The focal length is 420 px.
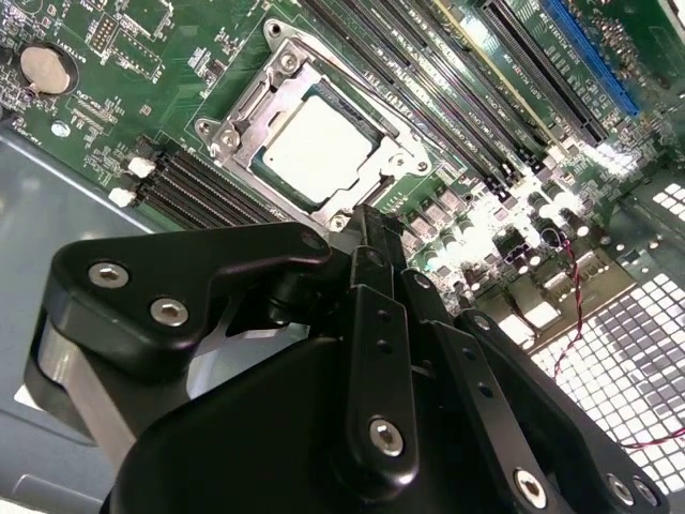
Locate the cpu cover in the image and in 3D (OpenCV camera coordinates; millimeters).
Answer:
(248, 116), at (-43, -64, 195)

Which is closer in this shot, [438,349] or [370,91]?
[438,349]

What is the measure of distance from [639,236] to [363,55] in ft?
0.559

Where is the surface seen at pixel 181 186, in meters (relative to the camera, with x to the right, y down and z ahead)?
(-0.082, -0.035, 0.217)

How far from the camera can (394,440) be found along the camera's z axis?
64 mm

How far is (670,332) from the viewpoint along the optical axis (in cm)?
19.2

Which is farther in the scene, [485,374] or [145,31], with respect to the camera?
[145,31]

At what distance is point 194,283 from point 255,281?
2.1 cm

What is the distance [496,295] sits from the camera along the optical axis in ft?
0.841

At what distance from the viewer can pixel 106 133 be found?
0.205 m

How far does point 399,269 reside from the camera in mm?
131

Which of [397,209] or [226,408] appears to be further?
[397,209]

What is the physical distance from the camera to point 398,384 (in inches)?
2.97

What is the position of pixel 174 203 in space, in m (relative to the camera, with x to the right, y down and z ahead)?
(-0.088, -0.027, 0.223)

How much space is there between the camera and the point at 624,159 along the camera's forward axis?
21.6 centimetres

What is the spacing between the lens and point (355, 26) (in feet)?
0.589

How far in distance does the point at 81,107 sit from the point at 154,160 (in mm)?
42
